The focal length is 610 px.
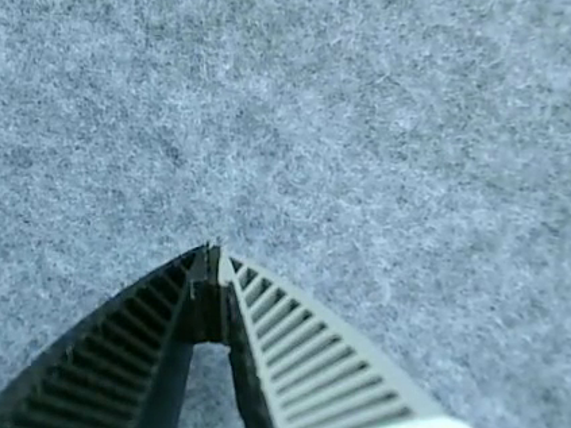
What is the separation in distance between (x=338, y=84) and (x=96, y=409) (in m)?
0.13

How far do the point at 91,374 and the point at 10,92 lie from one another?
12.6cm

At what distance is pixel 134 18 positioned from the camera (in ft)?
0.62

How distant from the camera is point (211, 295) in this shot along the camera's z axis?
0.413 ft

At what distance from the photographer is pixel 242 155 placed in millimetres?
189

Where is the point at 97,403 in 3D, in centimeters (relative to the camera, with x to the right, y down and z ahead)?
(-2.7, 2.7, 8.9)

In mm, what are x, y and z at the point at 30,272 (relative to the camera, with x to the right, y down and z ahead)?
(-75, 17, 178)

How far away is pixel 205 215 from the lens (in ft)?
0.61

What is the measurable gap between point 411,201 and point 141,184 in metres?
0.08

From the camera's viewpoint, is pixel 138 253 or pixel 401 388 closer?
pixel 401 388

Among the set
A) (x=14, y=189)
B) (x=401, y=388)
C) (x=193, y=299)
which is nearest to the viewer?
(x=401, y=388)

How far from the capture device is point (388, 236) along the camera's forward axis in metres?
0.19

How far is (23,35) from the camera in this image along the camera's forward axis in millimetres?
188

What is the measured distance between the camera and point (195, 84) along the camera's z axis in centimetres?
19.0

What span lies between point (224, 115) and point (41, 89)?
2.30 inches

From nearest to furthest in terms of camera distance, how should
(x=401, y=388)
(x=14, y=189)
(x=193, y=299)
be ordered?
1. (x=401, y=388)
2. (x=193, y=299)
3. (x=14, y=189)

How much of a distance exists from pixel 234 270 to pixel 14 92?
10.8 cm

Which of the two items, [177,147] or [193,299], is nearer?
[193,299]

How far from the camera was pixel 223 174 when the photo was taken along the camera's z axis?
18.8cm

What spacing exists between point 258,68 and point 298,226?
2.03 inches

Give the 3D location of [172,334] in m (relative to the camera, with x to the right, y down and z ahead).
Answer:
(-0.020, 0.021, 0.107)

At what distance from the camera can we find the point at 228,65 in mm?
190
